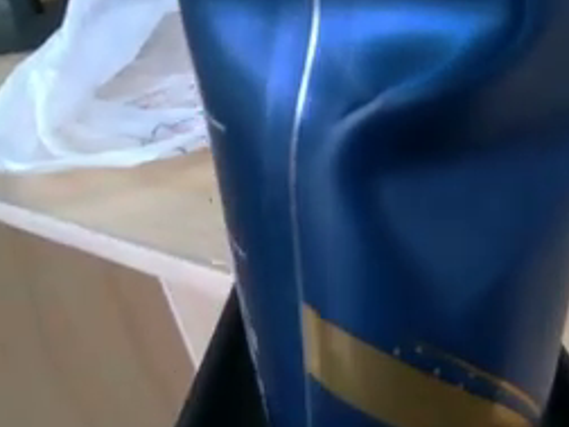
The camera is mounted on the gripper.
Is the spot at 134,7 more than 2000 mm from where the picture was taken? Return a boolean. false
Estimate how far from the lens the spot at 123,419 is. 137.1 cm.
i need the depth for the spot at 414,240 Depth: 5.6 cm.
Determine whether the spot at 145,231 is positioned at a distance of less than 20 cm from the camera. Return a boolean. false
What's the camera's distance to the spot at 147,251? I'd estimate 41.9 cm.
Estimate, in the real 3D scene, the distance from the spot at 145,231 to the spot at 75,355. Estimated: 92.5 cm.
